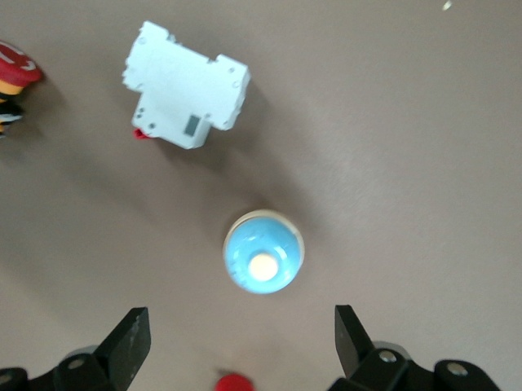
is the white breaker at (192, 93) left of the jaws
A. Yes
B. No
A.
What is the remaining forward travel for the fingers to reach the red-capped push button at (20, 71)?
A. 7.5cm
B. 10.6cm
A.
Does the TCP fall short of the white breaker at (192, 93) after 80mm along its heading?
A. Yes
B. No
B.
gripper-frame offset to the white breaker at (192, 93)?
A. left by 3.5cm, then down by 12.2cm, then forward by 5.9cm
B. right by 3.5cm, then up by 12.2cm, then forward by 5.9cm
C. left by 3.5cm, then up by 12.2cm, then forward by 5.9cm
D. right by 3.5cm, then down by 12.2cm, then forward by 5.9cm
C.
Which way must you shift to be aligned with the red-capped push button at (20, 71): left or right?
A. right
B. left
B.
